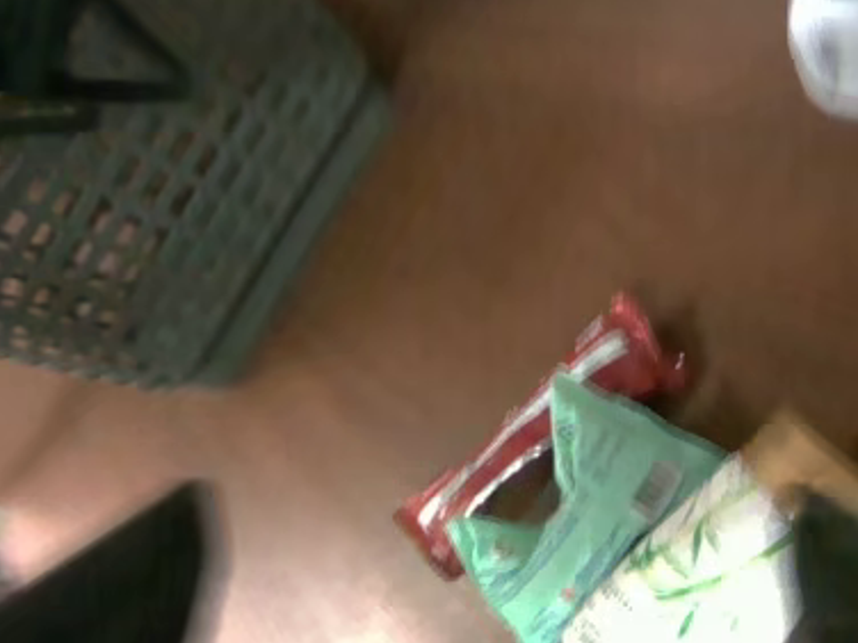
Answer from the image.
Q1. For alignment with the teal packet at (630, 466), would you move the gripper left or right?
[a] right [b] left
A1. a

Q2. In the approach direction, what's the distance between the fingertips and the teal packet at (630, 466)?
[a] 35 centimeters [b] 17 centimeters
A2. b

